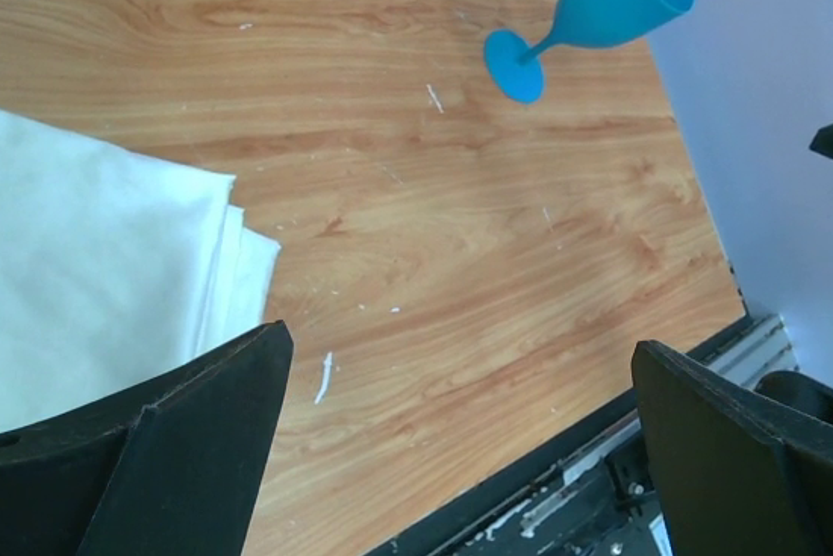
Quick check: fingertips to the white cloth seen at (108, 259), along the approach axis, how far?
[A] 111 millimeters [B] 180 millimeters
A
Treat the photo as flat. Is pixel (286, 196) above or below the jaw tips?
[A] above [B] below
A
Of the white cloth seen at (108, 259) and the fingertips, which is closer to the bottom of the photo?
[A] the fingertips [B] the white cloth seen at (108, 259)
A
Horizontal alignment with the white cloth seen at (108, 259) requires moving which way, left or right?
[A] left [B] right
A
